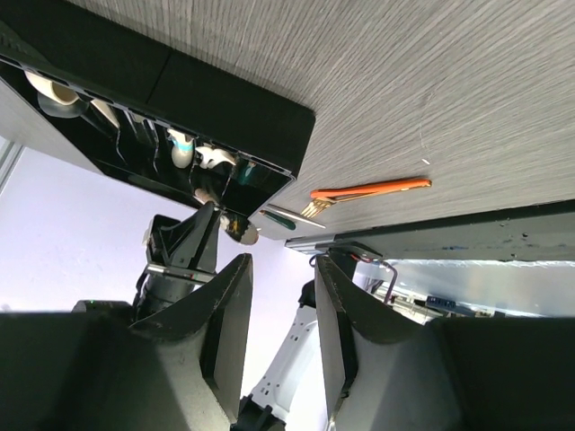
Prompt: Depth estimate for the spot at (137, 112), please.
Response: The camera is separated from the spot at (137, 112) by 22 cm.

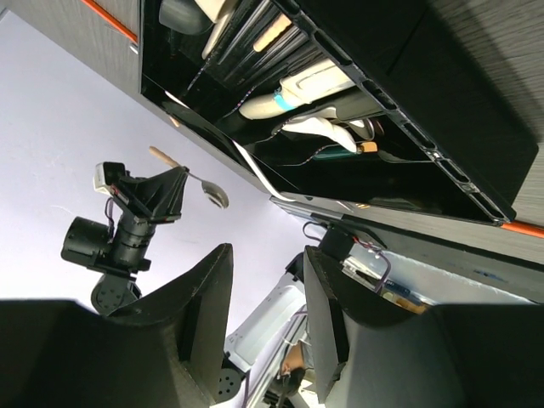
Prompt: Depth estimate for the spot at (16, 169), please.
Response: The camera is separated from the spot at (16, 169) by 69 cm.

